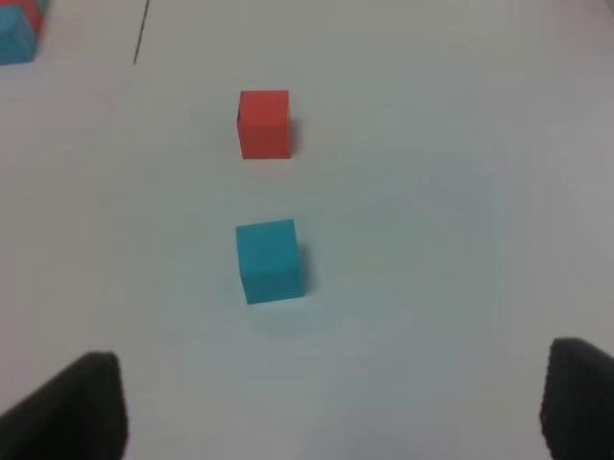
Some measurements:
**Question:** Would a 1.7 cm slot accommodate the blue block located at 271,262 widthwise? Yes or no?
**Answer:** no

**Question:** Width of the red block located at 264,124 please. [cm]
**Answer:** about 4.1 cm

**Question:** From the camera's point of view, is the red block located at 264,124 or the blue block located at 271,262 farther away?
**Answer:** the red block

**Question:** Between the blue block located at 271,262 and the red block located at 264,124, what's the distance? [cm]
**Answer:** about 13.2 cm

